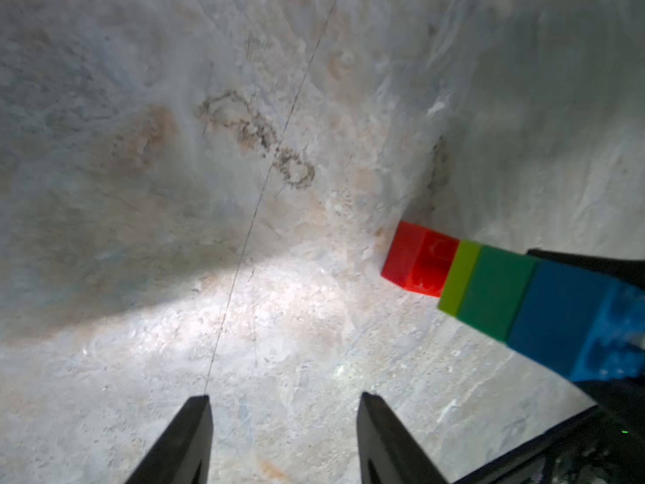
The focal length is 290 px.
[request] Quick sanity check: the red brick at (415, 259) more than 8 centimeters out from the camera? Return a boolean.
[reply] True
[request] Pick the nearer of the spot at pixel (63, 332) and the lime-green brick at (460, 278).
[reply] spot at pixel (63, 332)
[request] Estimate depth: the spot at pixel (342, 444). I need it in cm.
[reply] 19.4
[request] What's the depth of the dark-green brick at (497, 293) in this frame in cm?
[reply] 12.7
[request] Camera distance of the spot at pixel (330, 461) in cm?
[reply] 19.2
